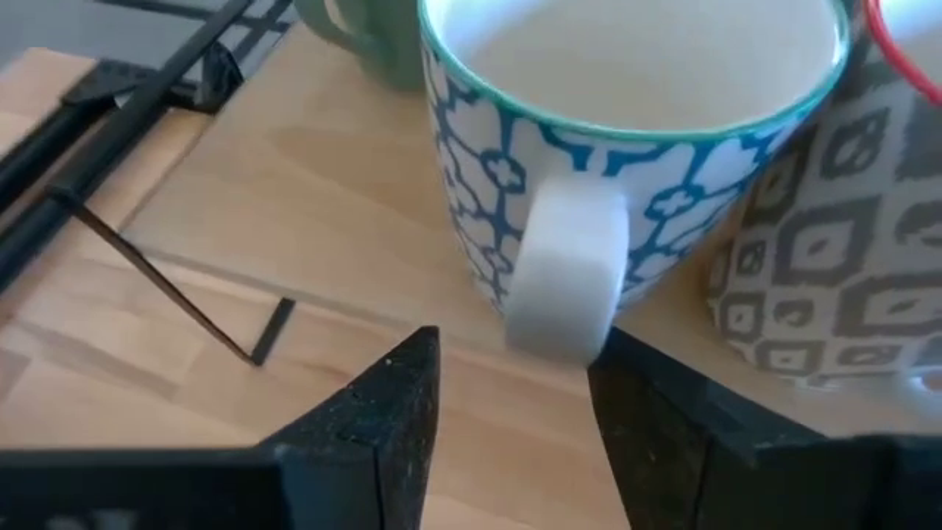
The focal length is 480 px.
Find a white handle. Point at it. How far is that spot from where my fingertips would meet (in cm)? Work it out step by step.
Where the fingertips would meet: pixel (516, 347), depth ≈ 10.9 cm
White handle: pixel (561, 306), depth ≈ 7.4 cm
Forward = object depth - fingertip depth = 7.4 - 10.9 = -3.5 cm
Right of the fingertips ≈ 0.4 cm
Down from the fingertips ≈ -1.2 cm
Straight-line distance = √(forward² + right² + down²) = √((-3.5)² + 0.4² + (-1.2)²) = 3.7 cm
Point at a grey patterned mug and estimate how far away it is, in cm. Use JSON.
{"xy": [826, 274], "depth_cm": 11.2}
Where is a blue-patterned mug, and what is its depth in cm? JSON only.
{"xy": [570, 171], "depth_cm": 7.9}
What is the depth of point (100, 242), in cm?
36.8
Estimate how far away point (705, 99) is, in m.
0.088
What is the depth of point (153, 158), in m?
0.412
